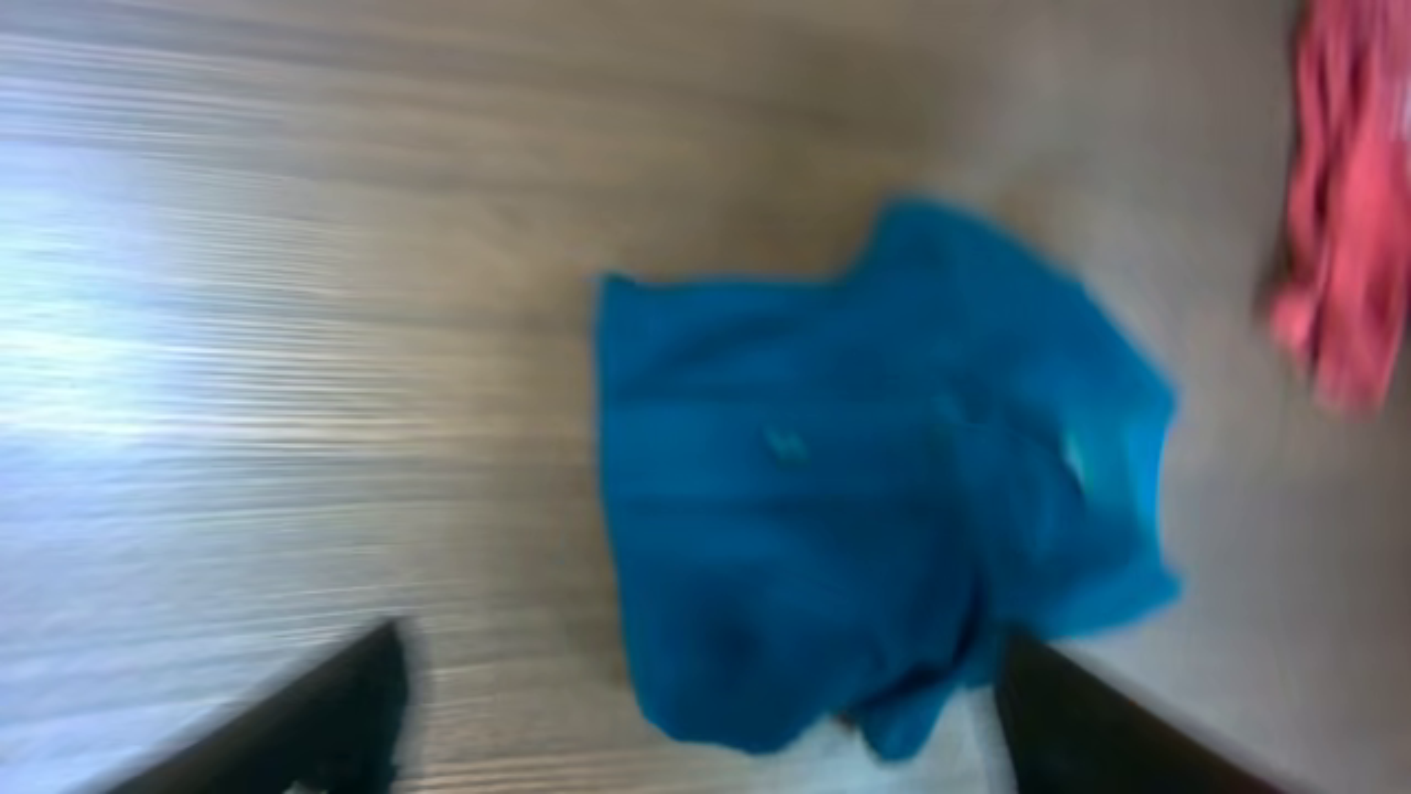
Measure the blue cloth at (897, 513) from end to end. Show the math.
Actual span ≈ 23.0 cm
Opposite edges: (857, 259), (931, 728)
Apparent span = sqrt((931 - 857)^2 + (728 - 259)^2) = 475 px
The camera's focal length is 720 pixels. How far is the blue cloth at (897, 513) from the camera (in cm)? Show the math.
Depth = focal length * actual span / apparent span = 720 * 23.0 / 475 = 34.9 cm
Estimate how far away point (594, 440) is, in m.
0.297
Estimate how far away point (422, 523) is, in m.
0.275
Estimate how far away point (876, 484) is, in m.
0.325
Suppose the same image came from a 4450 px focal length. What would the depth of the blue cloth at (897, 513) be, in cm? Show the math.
Depth = focal length * actual span / apparent span = 4450 * 23.0 / 475 = 215.5 cm
